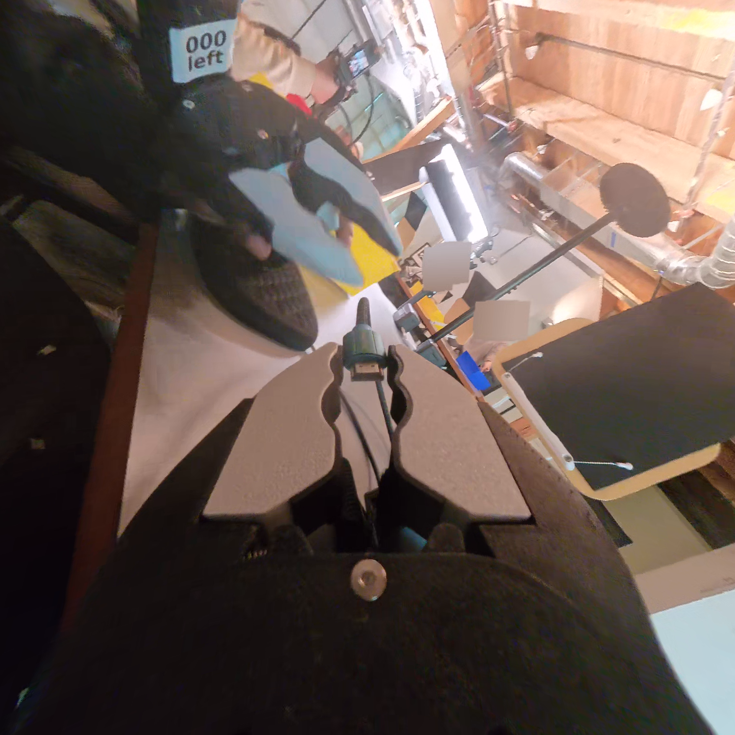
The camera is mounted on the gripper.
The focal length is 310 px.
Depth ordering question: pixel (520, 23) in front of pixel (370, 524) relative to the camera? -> Nope
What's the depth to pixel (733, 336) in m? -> Around 0.57 meters
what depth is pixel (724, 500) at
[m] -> Around 4.83 meters
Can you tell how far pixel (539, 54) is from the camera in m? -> Around 3.75 meters
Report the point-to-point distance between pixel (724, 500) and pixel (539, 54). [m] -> Around 6.93 meters
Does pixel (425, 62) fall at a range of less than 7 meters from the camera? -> Yep
